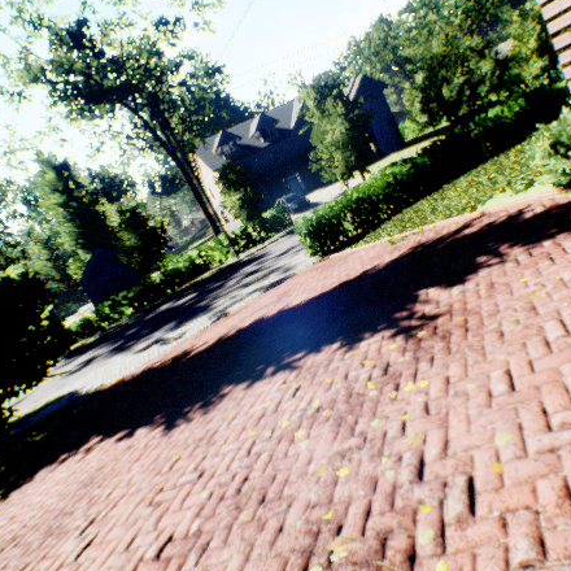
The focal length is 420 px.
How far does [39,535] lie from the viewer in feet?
16.6

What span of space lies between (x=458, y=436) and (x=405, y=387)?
90 centimetres

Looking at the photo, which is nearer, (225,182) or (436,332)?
(436,332)

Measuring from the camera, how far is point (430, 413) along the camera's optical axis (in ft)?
11.0

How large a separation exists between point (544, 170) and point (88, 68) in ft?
94.2

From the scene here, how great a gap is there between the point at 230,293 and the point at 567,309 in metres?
15.9

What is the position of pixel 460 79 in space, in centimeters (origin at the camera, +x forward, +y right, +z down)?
(1990, 877, -1038)

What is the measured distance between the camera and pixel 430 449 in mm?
3000

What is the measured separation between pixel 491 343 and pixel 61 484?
620 centimetres

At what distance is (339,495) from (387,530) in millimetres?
528

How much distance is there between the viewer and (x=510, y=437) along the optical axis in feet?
8.91

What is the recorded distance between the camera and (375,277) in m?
8.07

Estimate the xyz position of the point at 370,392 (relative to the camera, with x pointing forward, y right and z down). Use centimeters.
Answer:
(409, 82, 102)

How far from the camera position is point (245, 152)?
46531 millimetres

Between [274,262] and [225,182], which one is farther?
[225,182]

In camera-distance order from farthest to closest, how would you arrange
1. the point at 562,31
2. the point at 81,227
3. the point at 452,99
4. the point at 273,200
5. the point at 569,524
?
1. the point at 81,227
2. the point at 273,200
3. the point at 452,99
4. the point at 562,31
5. the point at 569,524

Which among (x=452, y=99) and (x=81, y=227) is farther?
(x=81, y=227)

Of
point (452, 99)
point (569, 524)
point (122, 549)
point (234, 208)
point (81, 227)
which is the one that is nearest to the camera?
point (569, 524)

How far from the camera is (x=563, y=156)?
6244mm

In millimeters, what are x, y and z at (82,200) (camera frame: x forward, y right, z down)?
(63954, -31287, -13353)

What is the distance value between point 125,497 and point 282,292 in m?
8.87

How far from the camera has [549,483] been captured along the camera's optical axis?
2310mm

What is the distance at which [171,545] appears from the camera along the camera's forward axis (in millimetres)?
3536
